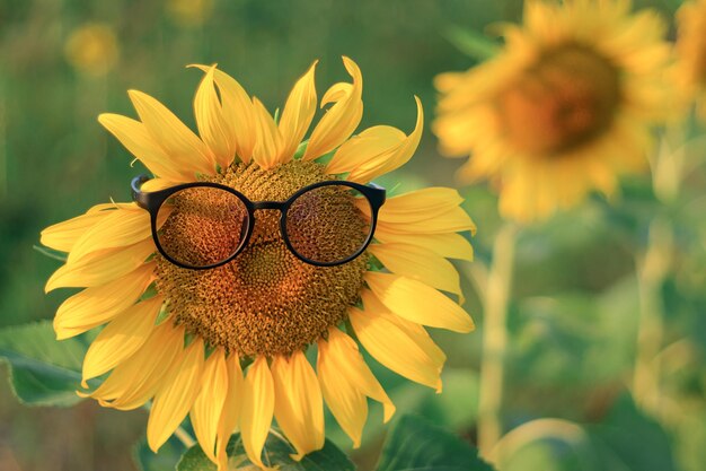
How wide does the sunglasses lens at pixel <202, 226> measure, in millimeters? 49 mm
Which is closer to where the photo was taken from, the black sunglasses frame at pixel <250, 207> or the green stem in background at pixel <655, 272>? the black sunglasses frame
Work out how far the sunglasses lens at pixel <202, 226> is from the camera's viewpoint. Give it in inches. 27.1 in
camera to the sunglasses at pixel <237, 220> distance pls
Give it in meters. 0.691 m
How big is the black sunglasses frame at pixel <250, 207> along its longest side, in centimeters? 12.6 cm
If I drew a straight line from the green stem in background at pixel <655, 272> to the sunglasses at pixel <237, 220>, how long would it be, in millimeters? 868 mm
